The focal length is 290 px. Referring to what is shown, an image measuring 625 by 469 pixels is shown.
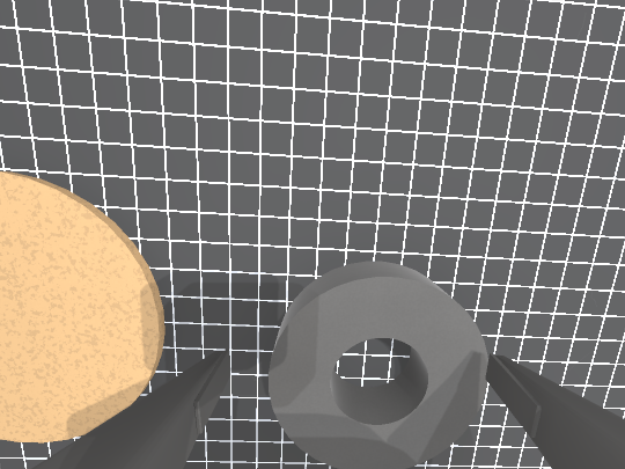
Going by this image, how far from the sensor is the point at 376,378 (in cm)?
11.1

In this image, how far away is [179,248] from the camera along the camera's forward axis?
10.6cm

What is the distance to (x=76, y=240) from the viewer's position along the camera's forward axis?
10.3 centimetres

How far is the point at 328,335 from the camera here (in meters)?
0.089

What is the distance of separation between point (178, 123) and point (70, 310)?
0.246 ft

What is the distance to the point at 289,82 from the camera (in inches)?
3.79

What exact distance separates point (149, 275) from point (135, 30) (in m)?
0.076

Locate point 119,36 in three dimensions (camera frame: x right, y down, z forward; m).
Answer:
(-0.057, -0.059, 0.096)

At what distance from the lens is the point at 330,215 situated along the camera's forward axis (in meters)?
0.102

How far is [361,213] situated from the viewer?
0.334ft

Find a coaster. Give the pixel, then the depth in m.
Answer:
[50,312], 0.107 m

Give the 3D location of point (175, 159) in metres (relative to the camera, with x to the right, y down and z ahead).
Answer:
(-0.044, -0.024, 0.101)

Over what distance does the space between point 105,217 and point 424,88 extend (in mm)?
114

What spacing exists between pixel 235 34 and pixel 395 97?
2.08 inches

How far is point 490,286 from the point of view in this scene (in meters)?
0.104
